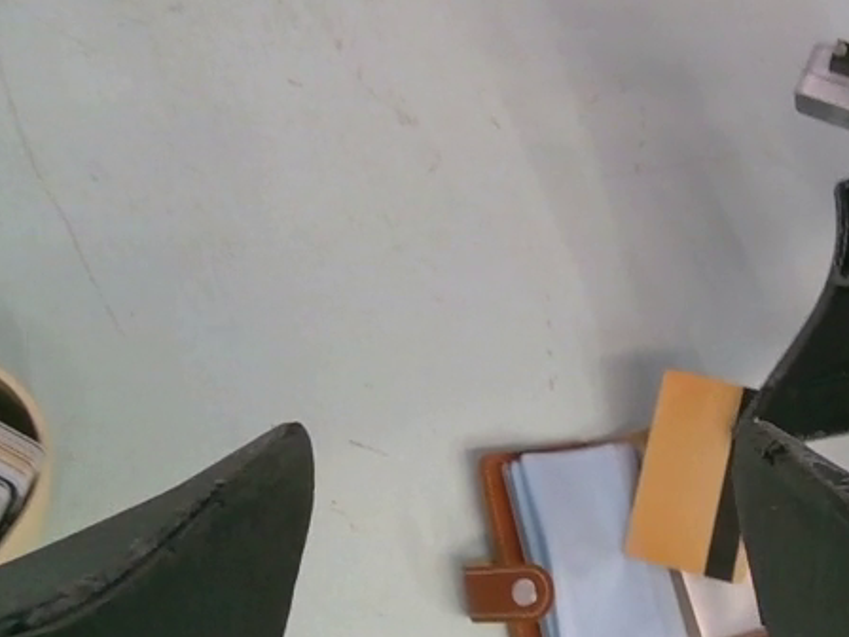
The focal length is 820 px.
**Question:** Would a 32 mm advance of the TCP along its approach vector fall short of the card holder at x=506, y=582?
**Answer:** yep

**Question:** How far sideways must you move the gripper to be aligned with the card holder at x=506, y=582 (mm)?
**Answer:** left by 8

